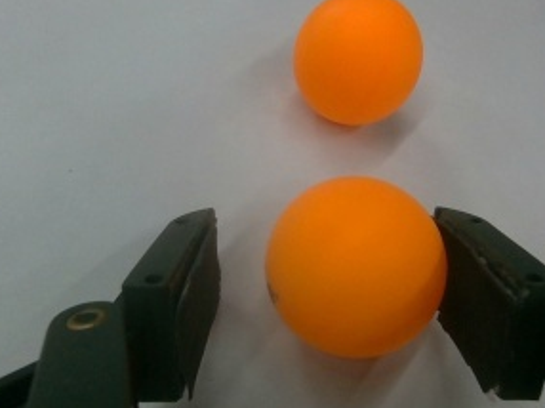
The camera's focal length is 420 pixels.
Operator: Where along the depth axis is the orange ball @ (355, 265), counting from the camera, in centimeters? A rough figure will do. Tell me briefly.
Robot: From the viewpoint of this photo, the orange ball @ (355, 265) is 7 centimeters away.
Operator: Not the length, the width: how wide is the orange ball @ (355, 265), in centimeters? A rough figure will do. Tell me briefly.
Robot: The orange ball @ (355, 265) is roughly 3 centimeters across.
